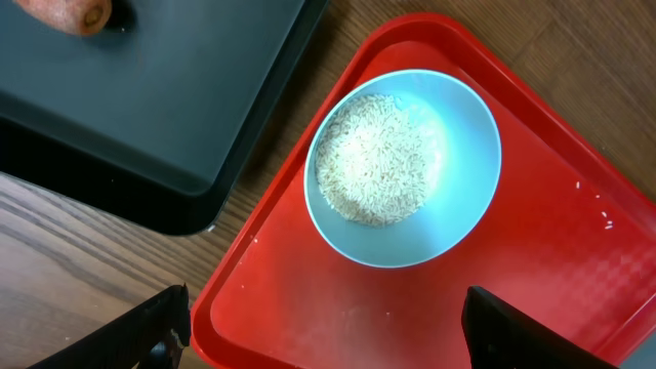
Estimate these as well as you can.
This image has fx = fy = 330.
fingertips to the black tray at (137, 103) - 11 centimeters to the left, then 3 centimeters up, then 13 centimeters forward
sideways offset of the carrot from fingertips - 11 centimeters to the left
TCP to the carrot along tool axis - 10 centimeters
